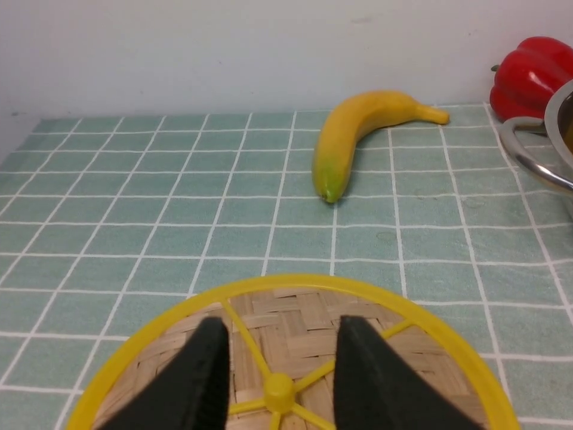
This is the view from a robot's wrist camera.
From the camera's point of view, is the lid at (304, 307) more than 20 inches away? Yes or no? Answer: No.
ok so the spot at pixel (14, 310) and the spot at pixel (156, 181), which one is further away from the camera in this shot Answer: It would be the spot at pixel (156, 181).
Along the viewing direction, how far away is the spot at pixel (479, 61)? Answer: Roughly 19.5 inches from the viewpoint.
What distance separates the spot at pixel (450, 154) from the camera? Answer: I'd say 17.4 inches.
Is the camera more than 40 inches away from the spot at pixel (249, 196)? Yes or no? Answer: No.
